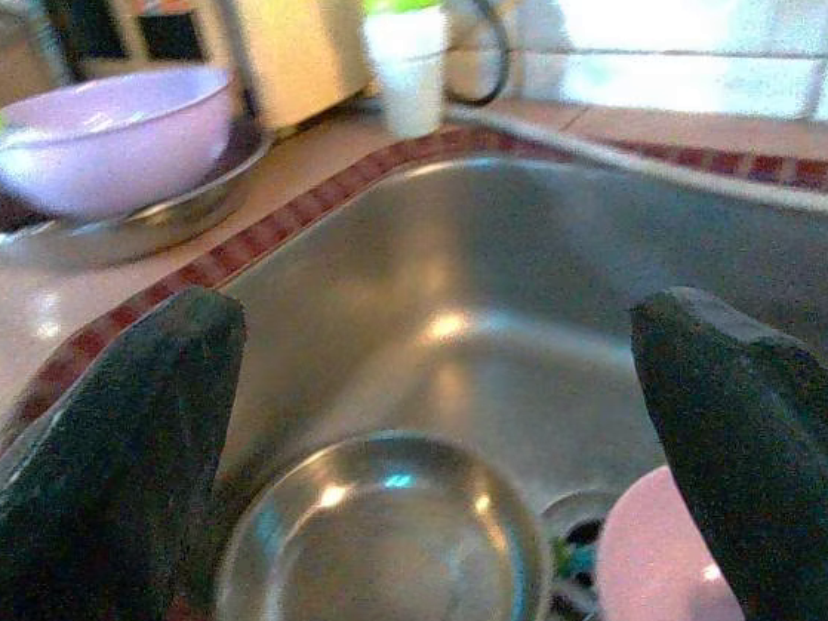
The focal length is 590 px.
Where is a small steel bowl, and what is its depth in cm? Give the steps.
Pixel: (390, 531)
Edge pixels: (236, 531), (538, 531)
Size in pixels = 538 - 236 = 302 px
True size ~ 15.8 cm
Distance from the camera = focal length * true size / size in pixels = 590 * 15.8 / 302 = 30.9 cm
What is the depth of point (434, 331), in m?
0.415
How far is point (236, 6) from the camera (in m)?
0.362
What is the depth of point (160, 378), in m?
0.068
